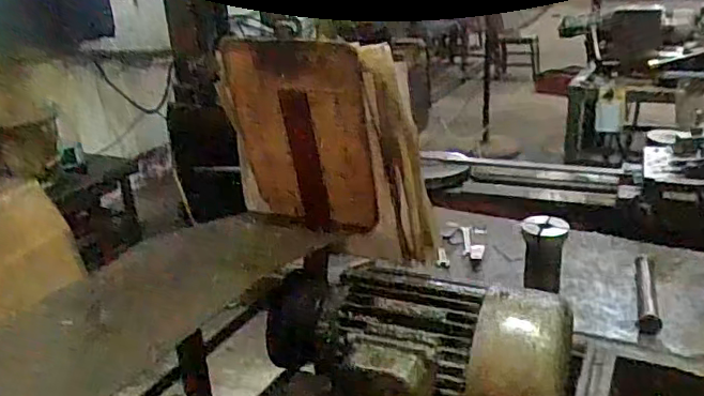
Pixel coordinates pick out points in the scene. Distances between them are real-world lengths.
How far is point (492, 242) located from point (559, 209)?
23.4cm

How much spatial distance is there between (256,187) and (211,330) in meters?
0.278

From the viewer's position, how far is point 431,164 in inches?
56.82

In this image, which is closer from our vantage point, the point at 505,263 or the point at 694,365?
the point at 694,365

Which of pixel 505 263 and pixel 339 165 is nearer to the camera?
pixel 339 165

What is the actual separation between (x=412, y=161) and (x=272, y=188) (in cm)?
25.8

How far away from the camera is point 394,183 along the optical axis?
85.6 cm

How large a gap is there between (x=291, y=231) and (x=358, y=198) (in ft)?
0.382

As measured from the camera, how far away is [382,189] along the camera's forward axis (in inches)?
34.39

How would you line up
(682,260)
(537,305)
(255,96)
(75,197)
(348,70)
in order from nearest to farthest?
1. (537,305)
2. (348,70)
3. (255,96)
4. (682,260)
5. (75,197)

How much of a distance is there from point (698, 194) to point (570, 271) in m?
0.289

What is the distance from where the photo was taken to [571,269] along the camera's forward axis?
1.030 m

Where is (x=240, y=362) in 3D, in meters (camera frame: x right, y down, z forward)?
(-0.413, 0.606, 2.349)

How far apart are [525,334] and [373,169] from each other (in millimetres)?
311

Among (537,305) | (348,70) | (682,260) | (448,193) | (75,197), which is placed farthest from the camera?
(75,197)

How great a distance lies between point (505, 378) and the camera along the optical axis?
0.655 meters

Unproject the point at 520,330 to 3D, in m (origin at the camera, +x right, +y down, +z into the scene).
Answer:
(0.175, 0.137, 0.660)

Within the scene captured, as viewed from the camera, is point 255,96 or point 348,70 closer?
point 348,70

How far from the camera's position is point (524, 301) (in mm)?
700

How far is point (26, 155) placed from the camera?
2073 millimetres

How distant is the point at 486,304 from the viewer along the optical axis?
0.697m

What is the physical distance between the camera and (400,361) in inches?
25.42

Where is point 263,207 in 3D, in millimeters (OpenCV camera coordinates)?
(-139, 14, 1002)
